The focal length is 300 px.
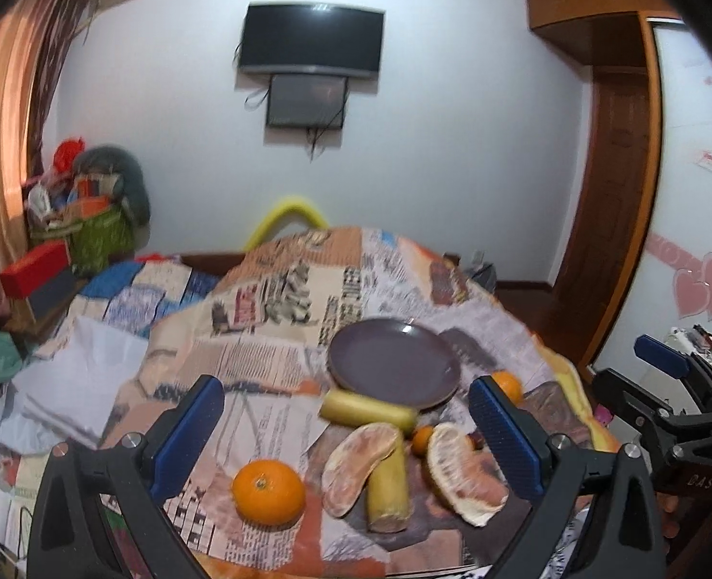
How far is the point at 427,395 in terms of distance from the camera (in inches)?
14.28

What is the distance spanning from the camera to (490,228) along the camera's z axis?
6.138ft

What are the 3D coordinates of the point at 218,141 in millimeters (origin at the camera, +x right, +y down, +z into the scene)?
(-721, -789, 1305)

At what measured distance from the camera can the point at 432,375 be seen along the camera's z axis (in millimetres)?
402

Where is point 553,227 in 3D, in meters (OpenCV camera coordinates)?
(1.600, -0.507, 1.967)

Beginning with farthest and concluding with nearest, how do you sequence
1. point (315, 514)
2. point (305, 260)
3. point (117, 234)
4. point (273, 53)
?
point (117, 234)
point (273, 53)
point (305, 260)
point (315, 514)

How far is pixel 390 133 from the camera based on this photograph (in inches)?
57.86

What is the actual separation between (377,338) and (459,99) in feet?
5.384

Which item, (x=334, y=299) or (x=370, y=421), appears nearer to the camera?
(x=370, y=421)

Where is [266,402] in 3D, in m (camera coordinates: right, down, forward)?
(-0.103, 0.131, 0.316)

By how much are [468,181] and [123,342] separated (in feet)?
6.146

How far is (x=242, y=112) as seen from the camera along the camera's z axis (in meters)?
1.265

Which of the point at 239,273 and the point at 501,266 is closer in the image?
the point at 239,273

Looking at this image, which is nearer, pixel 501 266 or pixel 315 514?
pixel 315 514

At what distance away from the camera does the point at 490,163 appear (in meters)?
1.643

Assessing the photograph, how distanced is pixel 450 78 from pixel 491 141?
480 mm

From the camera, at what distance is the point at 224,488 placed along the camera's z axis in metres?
0.211

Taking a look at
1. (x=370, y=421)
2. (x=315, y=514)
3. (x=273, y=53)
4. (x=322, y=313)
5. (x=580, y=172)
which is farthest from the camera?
(x=580, y=172)

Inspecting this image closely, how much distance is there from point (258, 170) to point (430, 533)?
1.615 m

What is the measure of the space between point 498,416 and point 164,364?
1.432 ft

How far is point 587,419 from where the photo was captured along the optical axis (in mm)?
375

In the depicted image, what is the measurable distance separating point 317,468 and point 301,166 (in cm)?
150.1

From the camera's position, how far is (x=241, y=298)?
521 millimetres
